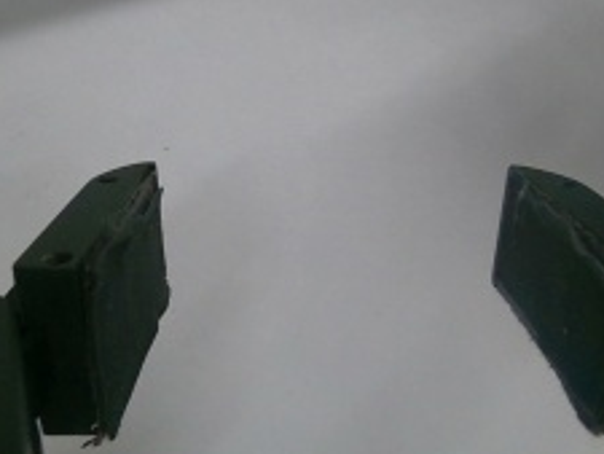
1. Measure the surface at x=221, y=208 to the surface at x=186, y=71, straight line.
53 mm
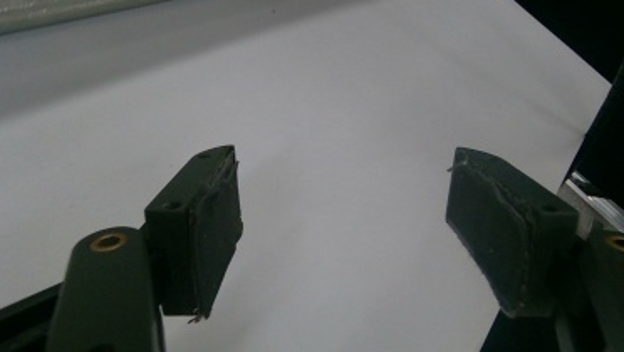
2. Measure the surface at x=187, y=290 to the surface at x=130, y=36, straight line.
184 mm
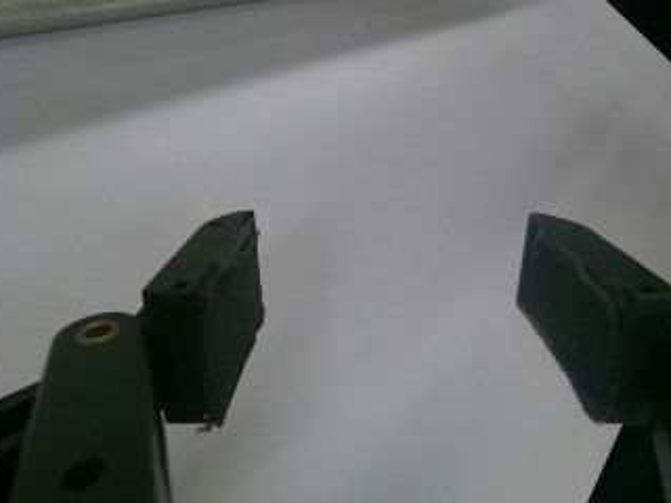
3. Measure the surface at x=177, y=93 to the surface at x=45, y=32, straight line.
52 mm
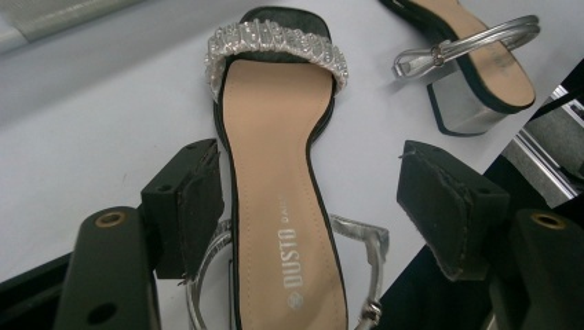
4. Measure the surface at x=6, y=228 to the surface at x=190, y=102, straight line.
122 mm
